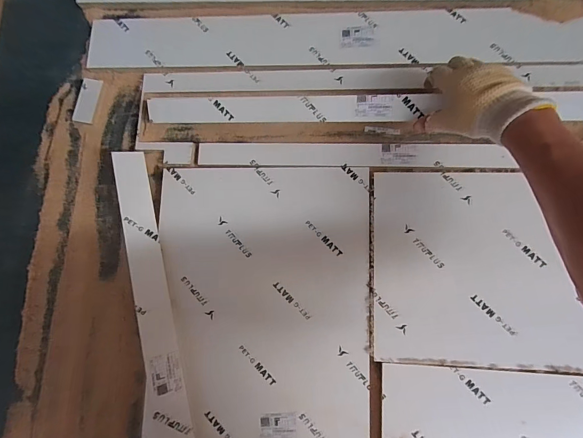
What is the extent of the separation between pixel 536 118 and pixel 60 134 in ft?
2.483

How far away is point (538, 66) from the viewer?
1.649 feet

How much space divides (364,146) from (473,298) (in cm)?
28.9

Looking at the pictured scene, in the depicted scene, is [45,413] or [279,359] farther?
[45,413]

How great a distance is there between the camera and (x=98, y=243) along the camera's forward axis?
59.1 centimetres

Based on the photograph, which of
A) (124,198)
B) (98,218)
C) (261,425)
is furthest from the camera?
(98,218)

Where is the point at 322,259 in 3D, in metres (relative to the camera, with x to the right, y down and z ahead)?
(0.050, 0.065, 0.515)

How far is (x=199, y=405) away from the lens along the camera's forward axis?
1.634 feet

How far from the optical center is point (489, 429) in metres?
0.439

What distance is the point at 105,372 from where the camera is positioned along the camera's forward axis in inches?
21.81

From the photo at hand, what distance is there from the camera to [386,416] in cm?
46.5

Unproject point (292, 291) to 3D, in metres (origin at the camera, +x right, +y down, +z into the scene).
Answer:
(0.002, 0.116, 0.514)

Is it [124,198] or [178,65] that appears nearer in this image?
[124,198]

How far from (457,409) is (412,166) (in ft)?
1.205

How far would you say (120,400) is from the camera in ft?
1.790

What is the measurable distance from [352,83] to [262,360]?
473 mm

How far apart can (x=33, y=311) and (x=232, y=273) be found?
36.1 cm

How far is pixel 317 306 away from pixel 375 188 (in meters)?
0.208

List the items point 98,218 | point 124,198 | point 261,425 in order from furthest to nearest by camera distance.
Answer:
point 98,218
point 124,198
point 261,425

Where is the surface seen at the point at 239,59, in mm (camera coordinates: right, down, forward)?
(-91, -281, 587)

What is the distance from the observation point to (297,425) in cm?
48.2

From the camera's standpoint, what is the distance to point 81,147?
0.623 meters

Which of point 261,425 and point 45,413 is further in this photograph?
point 45,413
